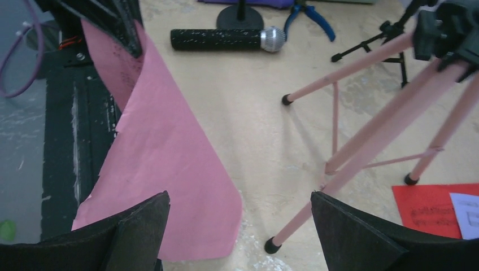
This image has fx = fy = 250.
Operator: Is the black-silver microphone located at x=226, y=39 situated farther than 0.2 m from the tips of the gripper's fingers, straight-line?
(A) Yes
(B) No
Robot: A
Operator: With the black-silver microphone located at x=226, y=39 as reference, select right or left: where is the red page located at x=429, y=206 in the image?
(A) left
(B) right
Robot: B
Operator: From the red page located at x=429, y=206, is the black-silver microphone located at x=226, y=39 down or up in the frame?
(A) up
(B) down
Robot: A
